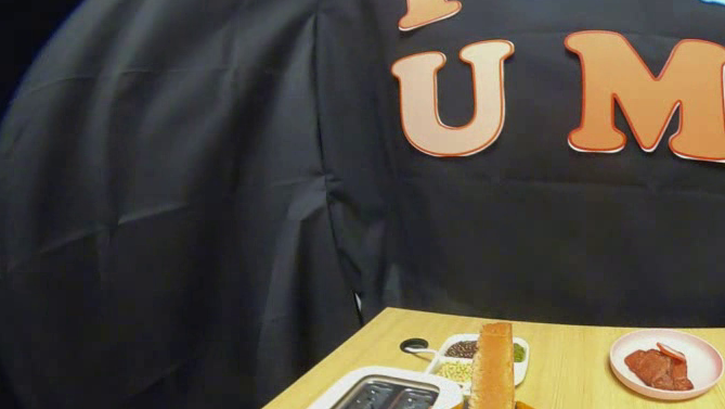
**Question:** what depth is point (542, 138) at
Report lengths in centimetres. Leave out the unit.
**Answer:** 68.7

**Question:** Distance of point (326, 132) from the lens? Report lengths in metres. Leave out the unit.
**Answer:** 1.022

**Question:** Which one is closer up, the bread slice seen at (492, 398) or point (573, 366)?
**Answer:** bread slice seen at (492, 398)

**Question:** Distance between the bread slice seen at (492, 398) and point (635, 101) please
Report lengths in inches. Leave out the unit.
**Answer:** 28.9

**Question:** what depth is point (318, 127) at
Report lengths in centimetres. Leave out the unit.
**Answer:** 102.5

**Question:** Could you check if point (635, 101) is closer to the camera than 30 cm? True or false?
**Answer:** False

